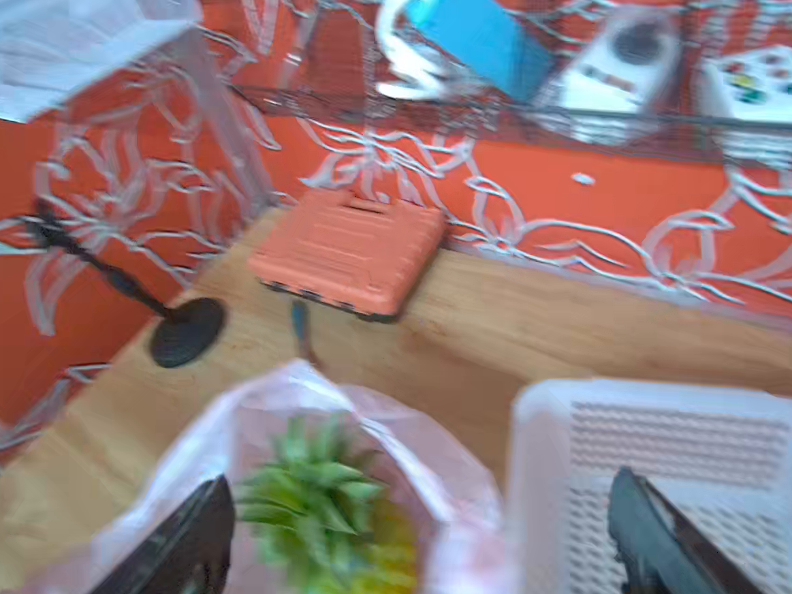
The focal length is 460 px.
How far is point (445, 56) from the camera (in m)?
0.35
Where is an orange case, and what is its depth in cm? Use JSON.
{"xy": [346, 251], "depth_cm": 66.3}
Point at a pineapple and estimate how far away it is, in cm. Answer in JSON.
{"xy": [332, 533], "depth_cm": 28.5}
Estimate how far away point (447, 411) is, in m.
0.52
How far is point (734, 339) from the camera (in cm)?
51.9
